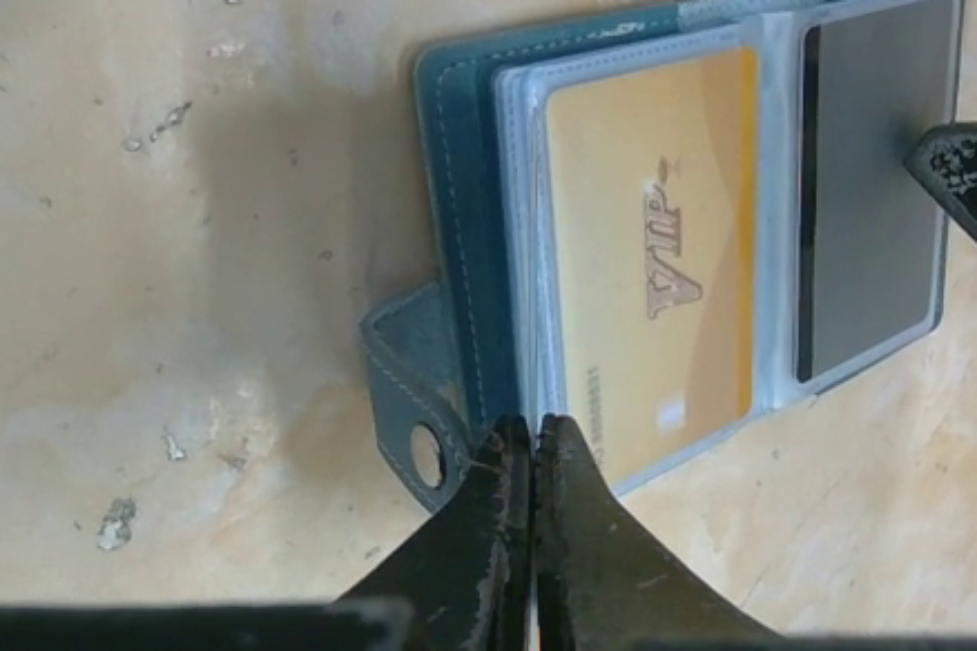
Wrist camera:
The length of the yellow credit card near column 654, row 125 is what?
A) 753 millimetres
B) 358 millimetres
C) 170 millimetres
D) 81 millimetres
D
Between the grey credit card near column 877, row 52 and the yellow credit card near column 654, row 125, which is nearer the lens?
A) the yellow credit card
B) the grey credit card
A
